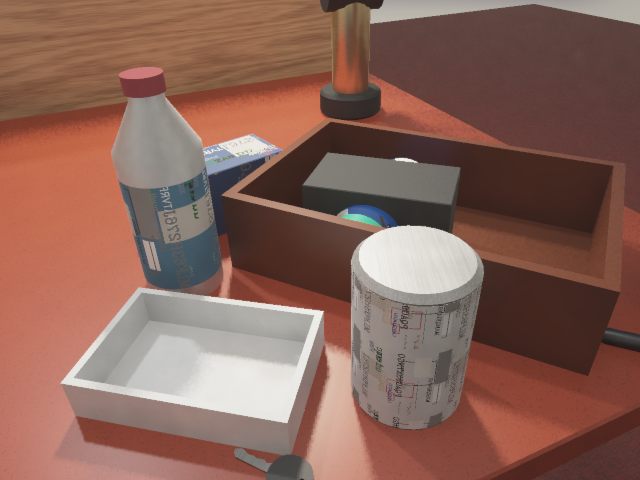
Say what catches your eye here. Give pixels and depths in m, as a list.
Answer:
- can (412, 324): 0.268 m
- bottle (166, 189): 0.373 m

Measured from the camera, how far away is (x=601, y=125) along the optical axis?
8.881ft

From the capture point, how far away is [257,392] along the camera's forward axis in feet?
1.134

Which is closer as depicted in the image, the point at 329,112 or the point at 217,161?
the point at 217,161

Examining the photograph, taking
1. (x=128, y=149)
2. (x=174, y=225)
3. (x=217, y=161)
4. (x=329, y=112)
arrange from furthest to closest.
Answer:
1. (x=329, y=112)
2. (x=217, y=161)
3. (x=174, y=225)
4. (x=128, y=149)

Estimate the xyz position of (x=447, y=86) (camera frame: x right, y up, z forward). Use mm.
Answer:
(834, 1004, 3337)

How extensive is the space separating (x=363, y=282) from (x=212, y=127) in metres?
0.559

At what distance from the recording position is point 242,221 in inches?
17.09

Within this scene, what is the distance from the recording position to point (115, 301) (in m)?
0.434

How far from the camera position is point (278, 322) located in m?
0.378

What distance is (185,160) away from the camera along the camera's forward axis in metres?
0.371

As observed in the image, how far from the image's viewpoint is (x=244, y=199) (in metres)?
0.423

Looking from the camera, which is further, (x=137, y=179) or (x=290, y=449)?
(x=137, y=179)

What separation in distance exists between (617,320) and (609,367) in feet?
0.181

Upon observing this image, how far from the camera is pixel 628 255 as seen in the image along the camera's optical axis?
46.9cm

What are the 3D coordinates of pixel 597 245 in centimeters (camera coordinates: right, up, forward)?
(22.6, -0.4, 41.5)

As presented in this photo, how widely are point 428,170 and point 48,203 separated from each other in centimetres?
42.7

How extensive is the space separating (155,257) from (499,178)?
1.102 ft
